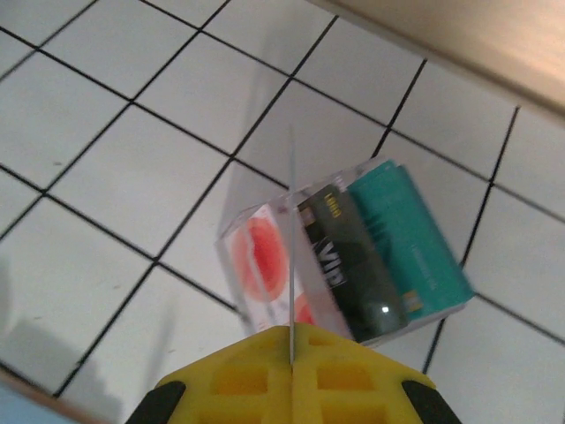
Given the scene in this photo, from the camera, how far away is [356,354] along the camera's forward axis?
0.236ft

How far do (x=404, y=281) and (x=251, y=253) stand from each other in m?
0.092

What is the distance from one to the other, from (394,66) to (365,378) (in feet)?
1.101

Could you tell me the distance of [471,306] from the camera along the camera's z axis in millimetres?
258

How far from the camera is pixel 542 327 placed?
10.16 inches

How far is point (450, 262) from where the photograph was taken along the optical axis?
190mm

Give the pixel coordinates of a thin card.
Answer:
(291, 239)

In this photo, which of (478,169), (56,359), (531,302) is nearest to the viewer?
(56,359)

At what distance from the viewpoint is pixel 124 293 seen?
236mm

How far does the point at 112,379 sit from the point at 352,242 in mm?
172

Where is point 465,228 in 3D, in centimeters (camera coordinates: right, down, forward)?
(14.9, 1.0, 28.1)

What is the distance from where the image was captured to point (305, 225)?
215 millimetres

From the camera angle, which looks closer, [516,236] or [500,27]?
[516,236]

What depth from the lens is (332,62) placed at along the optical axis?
1.084ft

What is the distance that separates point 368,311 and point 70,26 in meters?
0.351

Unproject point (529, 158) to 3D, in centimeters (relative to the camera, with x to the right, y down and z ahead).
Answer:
(22.5, -5.2, 31.4)

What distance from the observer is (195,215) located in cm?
26.1

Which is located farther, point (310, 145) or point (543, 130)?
point (543, 130)
